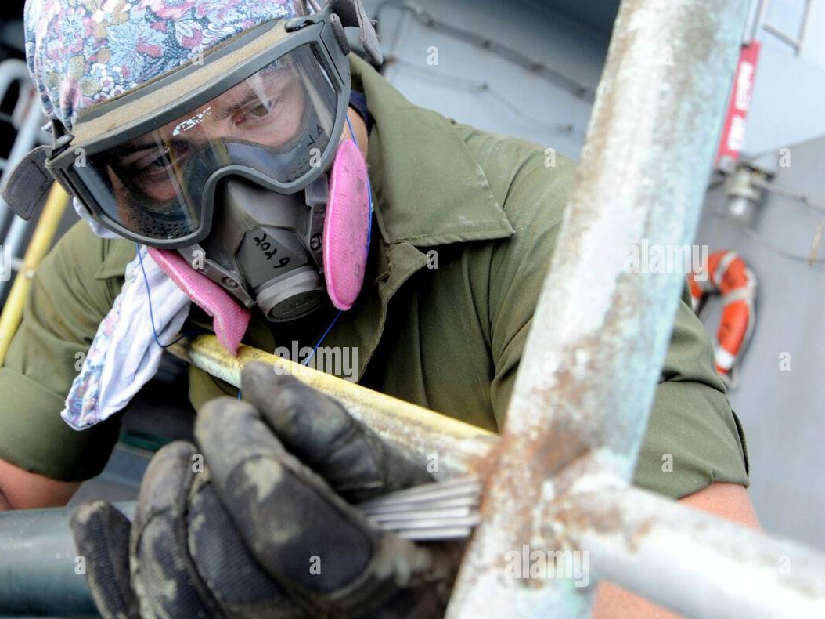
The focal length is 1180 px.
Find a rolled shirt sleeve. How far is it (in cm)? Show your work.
Position in the image: (52, 365)
Edges: (27, 468), (85, 224)
Apparent size = sqrt((85 - 27)^2 + (468 - 224)^2) = 251 px
Actual size: about 21.0 cm
Distance from the camera = focal length * actual size / apparent size = 1180 * 21.0 / 251 = 98.7 cm
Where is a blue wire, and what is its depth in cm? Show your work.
Position in the image: (152, 306)
Edges: (136, 244), (169, 345)
Apparent size = sqrt((169 - 136)^2 + (345 - 244)^2) = 106 px
Actual size: about 7.8 cm
Distance from the camera = focal length * actual size / apparent size = 1180 * 7.8 / 106 = 86.8 cm
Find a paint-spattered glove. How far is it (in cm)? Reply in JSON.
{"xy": [274, 562], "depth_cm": 56.4}
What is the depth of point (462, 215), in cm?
81.3
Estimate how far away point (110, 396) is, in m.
0.894
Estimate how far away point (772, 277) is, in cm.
147.8
